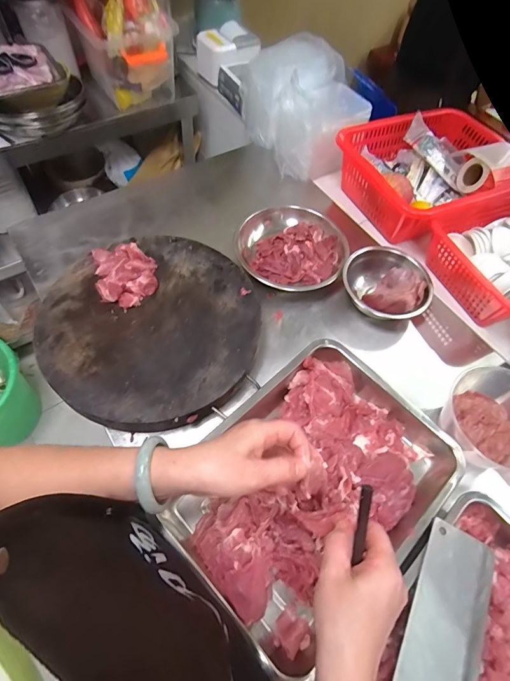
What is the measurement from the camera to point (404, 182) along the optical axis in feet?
2.23

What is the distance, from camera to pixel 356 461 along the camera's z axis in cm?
50.0

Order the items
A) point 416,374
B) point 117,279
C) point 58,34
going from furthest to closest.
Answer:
1. point 58,34
2. point 416,374
3. point 117,279

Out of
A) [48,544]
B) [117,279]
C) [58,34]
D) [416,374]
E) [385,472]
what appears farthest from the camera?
[58,34]

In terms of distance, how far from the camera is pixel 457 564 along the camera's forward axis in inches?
16.87

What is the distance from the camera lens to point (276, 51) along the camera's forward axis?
0.75 m

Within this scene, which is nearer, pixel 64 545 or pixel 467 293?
pixel 64 545

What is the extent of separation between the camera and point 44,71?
31.31 inches

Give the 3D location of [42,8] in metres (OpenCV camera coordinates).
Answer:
(-0.455, -0.711, 0.804)

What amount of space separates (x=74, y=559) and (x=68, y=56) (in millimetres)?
1118

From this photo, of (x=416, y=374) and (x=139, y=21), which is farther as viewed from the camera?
(x=139, y=21)

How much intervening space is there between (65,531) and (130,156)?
1.13 meters

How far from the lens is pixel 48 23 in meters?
0.84

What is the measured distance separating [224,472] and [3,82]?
2.861 ft

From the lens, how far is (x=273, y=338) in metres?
0.62

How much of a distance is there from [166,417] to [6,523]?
301 millimetres

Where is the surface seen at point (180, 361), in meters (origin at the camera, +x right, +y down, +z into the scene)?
(-0.108, 0.031, 0.549)

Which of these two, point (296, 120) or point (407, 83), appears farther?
point (407, 83)

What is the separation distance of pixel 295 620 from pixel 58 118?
1.03 m

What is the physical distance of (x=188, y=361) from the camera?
54.9 cm

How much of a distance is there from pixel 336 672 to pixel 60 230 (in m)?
0.76

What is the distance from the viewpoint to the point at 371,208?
73.5 cm

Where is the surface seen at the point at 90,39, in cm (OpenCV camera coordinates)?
(-34.3, -62.8, 78.3)
